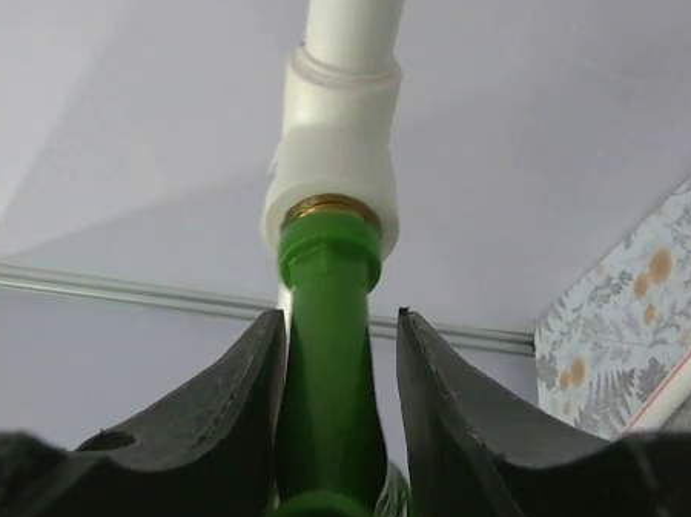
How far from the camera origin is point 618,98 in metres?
0.541

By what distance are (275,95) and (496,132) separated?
0.724ft

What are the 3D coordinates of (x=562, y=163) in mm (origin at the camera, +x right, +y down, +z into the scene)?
(227, -100, 626)

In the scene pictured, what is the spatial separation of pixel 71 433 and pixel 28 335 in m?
0.175

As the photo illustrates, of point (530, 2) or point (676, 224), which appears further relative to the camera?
point (676, 224)

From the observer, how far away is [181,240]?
2.743 ft

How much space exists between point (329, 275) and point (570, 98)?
486 mm

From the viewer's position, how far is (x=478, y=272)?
84.0 centimetres

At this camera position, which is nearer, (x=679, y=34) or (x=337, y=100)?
(x=337, y=100)

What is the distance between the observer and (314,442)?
0.105 m

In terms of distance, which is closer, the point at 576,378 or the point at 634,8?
the point at 634,8

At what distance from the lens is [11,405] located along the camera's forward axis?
873mm

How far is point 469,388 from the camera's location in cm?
9.6

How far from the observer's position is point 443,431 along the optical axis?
0.090 meters

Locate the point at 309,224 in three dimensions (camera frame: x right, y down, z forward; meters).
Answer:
(-0.008, -0.008, 0.142)

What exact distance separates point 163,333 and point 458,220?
510 millimetres

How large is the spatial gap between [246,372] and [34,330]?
3.129 ft

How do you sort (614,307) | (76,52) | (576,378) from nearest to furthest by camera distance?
1. (76,52)
2. (614,307)
3. (576,378)

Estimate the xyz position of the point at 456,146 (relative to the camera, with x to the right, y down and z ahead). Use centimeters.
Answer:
(11.5, -11.6, 62.0)

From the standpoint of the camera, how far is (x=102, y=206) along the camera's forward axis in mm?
781

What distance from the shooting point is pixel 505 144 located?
0.610m

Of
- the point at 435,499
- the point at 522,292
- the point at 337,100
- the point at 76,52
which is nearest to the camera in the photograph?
the point at 435,499

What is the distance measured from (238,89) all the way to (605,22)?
0.328 metres
